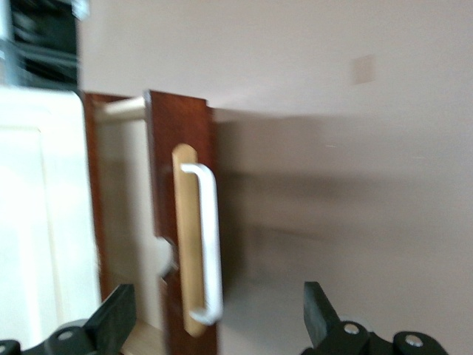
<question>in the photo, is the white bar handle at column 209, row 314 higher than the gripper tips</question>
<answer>no</answer>
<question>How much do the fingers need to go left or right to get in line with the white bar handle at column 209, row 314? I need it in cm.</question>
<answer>1.8 centimeters left</answer>
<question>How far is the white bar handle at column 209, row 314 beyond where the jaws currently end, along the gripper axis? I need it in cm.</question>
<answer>12.4 centimeters</answer>
